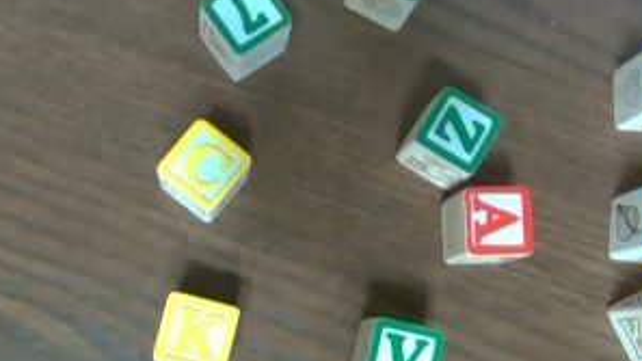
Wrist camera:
Prompt: The yellow-faced cube at pixel 206,167 — how wide is it in reality?
A. 6.3 centimeters
B. 3.2 centimeters
C. 4.5 centimeters
Response: B

